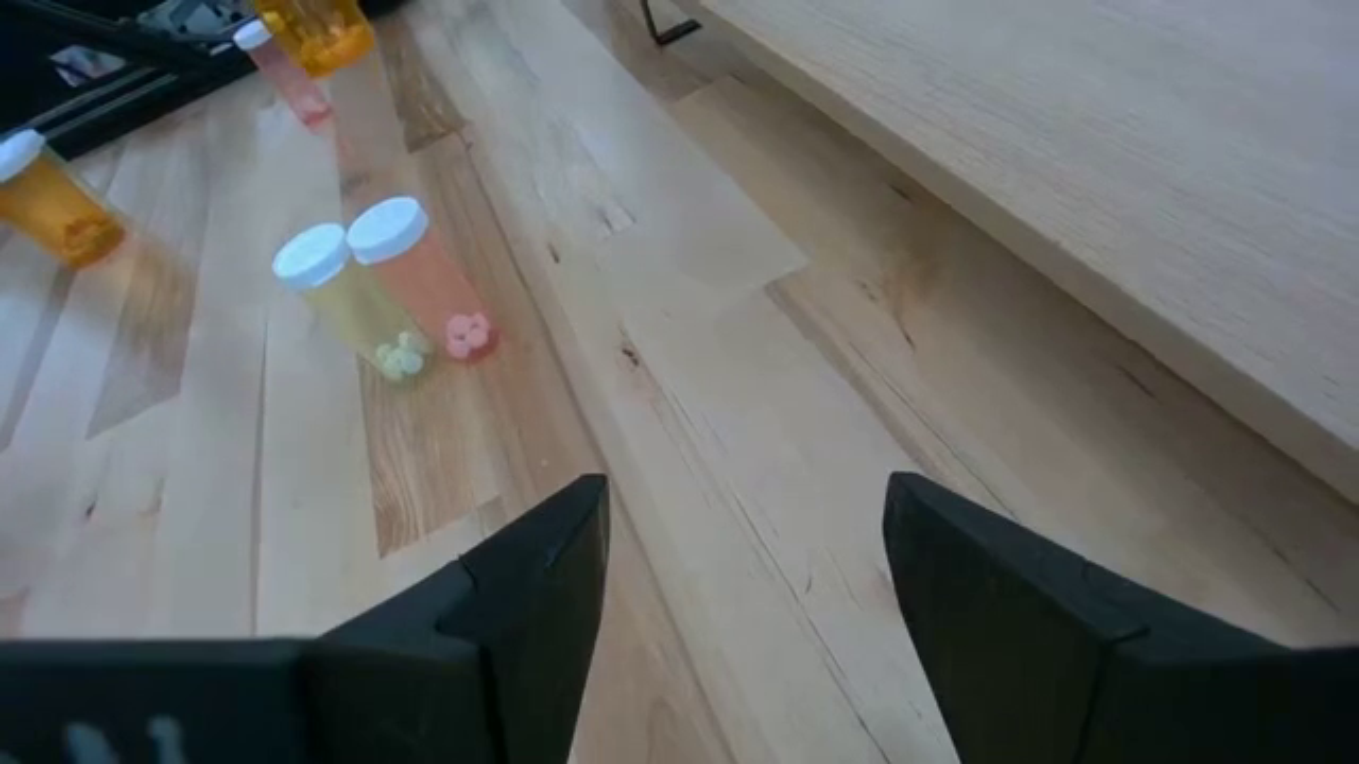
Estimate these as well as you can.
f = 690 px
How much jaw opening does the pink medicine bottle located at (393, 242) require (mm)? Answer in JSON.
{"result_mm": 22}

How big is the pink medicine bottle located at (393, 242) along its longest side (mm)? Answer in JSON.
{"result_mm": 63}

Tell me how far into the scene the yellowish bottle located at (54, 209) sits, measured from the camera. (Unit: mm) Answer in JSON.
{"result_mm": 413}

